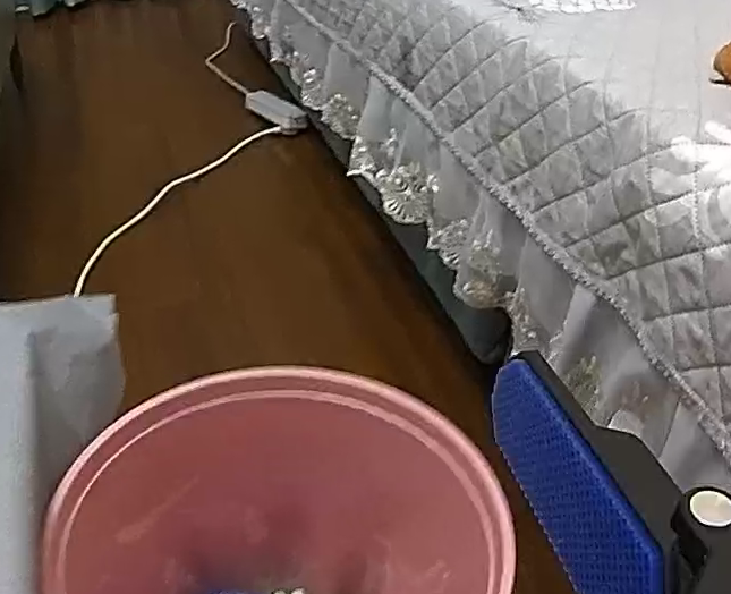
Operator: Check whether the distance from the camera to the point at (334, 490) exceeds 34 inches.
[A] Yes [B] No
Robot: [B]
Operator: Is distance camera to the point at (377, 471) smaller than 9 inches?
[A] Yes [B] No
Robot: [B]
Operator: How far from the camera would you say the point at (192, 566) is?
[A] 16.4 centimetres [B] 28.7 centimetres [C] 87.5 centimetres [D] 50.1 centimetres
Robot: [D]
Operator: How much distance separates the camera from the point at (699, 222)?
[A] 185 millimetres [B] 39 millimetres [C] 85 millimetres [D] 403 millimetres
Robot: [D]
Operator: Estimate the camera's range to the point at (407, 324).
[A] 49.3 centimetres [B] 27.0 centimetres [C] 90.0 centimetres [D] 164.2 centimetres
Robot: [C]
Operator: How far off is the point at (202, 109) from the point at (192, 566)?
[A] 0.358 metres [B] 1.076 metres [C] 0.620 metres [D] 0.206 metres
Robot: [B]
